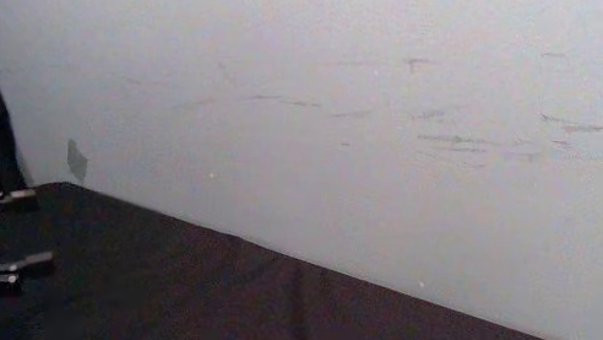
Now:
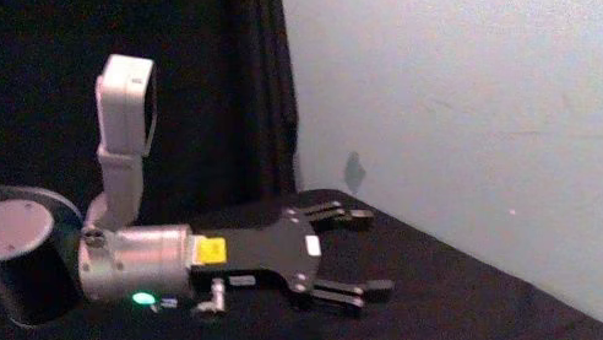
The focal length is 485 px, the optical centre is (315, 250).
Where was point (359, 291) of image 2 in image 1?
[14, 268]
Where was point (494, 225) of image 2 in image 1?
[201, 190]
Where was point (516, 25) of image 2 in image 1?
[170, 0]
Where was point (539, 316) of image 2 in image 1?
[240, 263]
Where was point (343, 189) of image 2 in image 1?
[70, 179]
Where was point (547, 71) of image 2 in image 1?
[203, 43]
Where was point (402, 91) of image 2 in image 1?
[96, 71]
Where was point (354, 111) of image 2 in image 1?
[59, 96]
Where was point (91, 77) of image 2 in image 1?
out of view
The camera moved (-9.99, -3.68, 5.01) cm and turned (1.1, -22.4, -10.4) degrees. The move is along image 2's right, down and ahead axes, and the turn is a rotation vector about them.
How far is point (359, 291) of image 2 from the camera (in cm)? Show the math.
In image 1: (14, 268)
Lens distortion: small
With the camera's turn undone = (14, 268) rotated by (-1.1, 22.4, 10.4) degrees = (234, 243)
Disparity in x = 234 − 359 = -125 px
Pixels from centre = 234 − 315 = -81 px
Depth = (focal length × move right − pixels from centre × move ahead) ÷ disparity = (485 × (-9.99) − (-81) × 5.01) ÷ (-125) = (-4845.15 − (-405.81)) ÷ (-125) = -4439.34 ÷ (-125) = 35.5 cm
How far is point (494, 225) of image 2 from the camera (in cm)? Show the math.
In image 1: (201, 190)
Lens distortion: small
With the camera's turn undone = (201, 190) rotated by (-1.1, 22.4, 10.4) degrees = (404, 198)
Disparity in x = 404 − 494 = -90 px
Pixels from centre = 404 − 315 = 89 px
Depth = (focal length × move right − pixels from centre × move ahead) ÷ disparity = (485 × (-9.99) − 89 × 5.01) ÷ (-90) = (-4845.15 − 445.89) ÷ (-90) = -5291.04 ÷ (-90) = 58.8 cm
